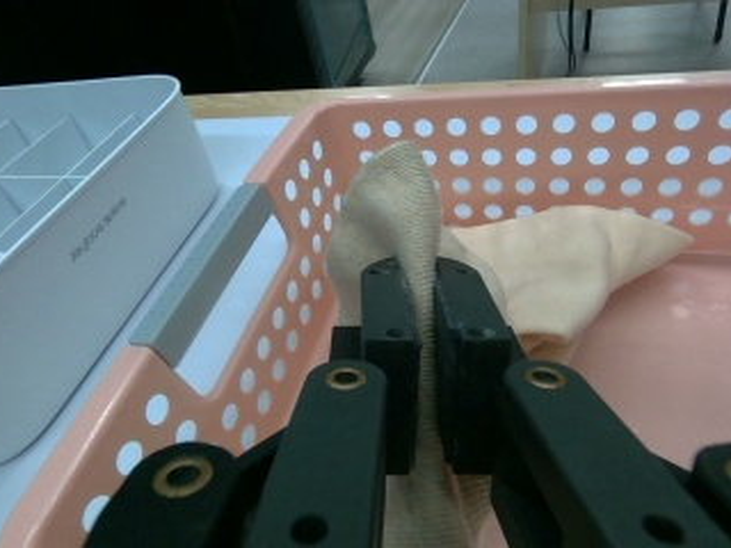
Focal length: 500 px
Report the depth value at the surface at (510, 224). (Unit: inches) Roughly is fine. 8 in
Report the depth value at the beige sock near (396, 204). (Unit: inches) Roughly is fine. 4 in
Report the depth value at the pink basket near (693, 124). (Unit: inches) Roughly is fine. 7 in
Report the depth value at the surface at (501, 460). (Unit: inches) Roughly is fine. 3 in
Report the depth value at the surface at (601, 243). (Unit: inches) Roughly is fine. 7 in
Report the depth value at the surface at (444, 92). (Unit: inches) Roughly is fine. 8 in
